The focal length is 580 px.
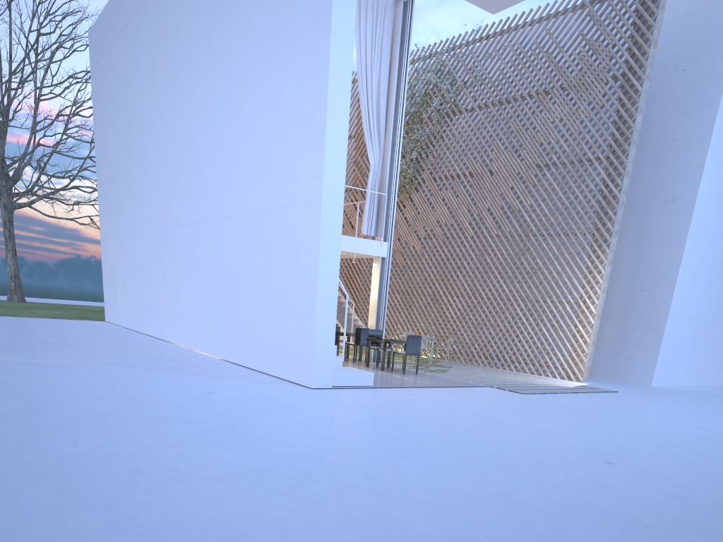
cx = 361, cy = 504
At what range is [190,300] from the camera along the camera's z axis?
6.84m

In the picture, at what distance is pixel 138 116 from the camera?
24.9 ft

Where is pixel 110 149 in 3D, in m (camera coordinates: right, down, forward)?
(-3.85, -5.44, 8.92)

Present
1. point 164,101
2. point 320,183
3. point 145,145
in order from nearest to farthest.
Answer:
point 320,183 → point 164,101 → point 145,145

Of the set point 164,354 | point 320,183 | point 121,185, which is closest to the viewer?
point 320,183

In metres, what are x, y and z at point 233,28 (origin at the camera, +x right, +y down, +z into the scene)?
(-1.13, -4.21, 5.13)

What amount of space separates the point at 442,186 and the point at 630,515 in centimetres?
747

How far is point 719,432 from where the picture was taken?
14.3 feet

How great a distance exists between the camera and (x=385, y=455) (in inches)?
113

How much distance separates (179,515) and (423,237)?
798cm

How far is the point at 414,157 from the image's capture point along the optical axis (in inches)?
336

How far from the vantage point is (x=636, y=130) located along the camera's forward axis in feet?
20.8

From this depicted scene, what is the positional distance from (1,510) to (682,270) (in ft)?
25.4

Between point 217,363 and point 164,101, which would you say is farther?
point 164,101

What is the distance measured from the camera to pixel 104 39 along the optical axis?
8480mm

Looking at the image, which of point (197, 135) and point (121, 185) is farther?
point (121, 185)

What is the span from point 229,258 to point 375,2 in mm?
3118

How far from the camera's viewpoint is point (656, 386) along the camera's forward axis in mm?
7475

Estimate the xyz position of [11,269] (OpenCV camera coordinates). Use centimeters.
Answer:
(-868, -582, 1442)

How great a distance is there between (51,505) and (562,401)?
454 cm

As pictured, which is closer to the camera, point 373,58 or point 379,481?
point 379,481

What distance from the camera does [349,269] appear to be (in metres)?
9.94

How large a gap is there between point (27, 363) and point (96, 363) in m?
0.55
